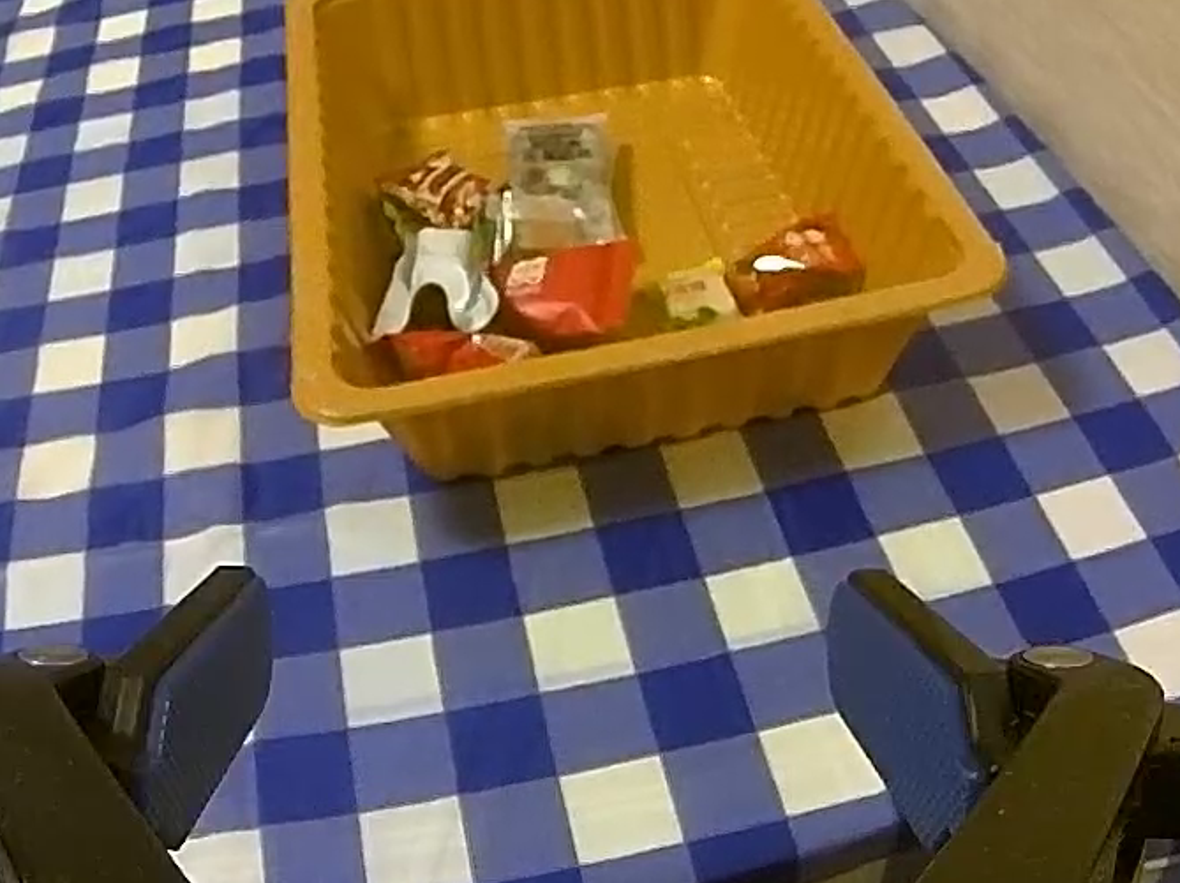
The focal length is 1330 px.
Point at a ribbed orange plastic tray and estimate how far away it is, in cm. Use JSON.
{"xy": [944, 242], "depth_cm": 40.2}
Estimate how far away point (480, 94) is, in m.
0.58
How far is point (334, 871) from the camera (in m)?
0.32
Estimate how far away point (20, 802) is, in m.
0.07
